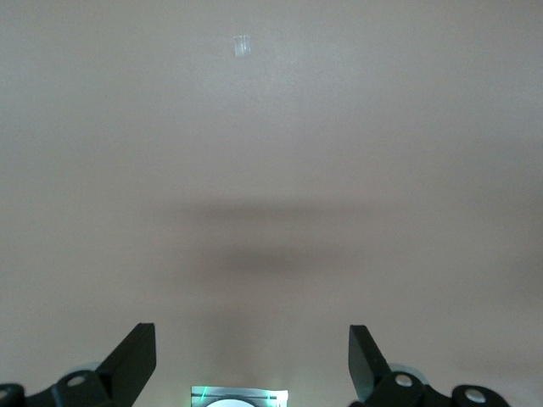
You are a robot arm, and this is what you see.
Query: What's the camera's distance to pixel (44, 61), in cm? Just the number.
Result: 51.5
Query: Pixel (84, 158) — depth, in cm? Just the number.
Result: 55.1
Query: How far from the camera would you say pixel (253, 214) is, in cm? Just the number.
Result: 56.9
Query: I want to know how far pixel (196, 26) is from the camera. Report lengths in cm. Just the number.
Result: 49.9
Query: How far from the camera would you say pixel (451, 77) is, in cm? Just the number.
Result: 51.0
